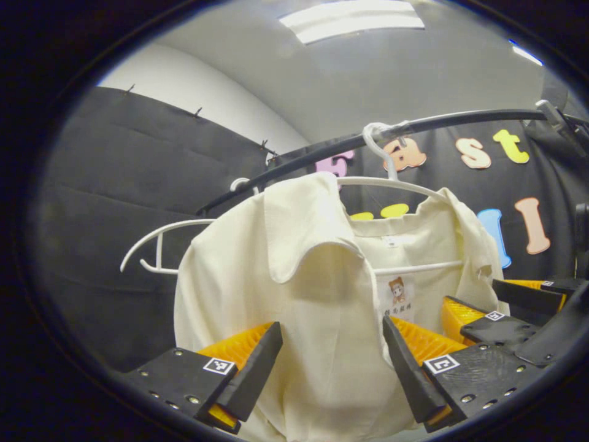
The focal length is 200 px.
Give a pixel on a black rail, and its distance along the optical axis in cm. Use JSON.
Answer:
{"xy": [459, 120], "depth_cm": 14.7}

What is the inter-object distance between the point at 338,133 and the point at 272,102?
3.443 ft

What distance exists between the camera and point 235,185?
14.24 inches

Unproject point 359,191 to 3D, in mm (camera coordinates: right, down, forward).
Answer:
(339, -176, 976)

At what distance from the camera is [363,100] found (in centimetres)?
182.6

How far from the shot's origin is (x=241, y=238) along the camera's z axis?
0.150 metres

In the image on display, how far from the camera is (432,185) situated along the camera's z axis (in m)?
0.768

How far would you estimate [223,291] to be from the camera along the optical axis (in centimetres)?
12.6

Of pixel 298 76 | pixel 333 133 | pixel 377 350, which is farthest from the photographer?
pixel 333 133

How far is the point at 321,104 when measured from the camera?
6.652ft

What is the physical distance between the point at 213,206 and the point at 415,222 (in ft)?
1.428

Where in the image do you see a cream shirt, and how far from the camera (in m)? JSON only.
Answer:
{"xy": [305, 275], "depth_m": 0.129}

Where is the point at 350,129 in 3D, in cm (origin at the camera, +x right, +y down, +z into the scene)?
(71.6, -144.1, 234.6)

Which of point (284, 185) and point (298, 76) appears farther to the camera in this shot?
point (298, 76)

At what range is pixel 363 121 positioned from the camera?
214.8cm

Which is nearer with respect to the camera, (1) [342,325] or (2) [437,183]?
(1) [342,325]

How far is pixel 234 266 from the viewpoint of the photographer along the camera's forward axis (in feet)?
0.450

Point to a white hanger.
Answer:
(404,185)

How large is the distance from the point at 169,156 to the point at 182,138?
0.167 metres

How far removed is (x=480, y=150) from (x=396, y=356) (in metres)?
1.144
